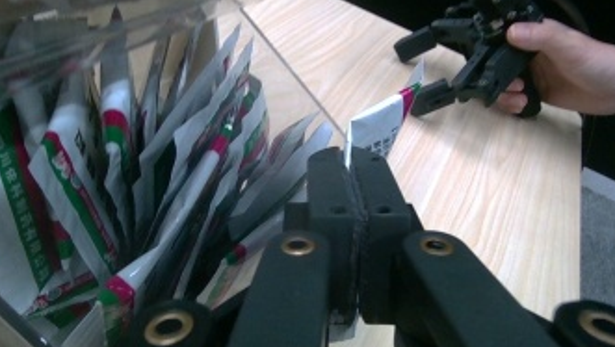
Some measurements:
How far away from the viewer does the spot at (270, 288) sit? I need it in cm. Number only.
6.2
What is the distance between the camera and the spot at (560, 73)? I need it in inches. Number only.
13.5
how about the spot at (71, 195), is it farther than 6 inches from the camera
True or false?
false
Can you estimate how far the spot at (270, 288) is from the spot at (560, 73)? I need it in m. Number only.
0.374
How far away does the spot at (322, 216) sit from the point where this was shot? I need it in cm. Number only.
8.0
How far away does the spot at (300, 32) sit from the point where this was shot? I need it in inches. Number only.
16.5
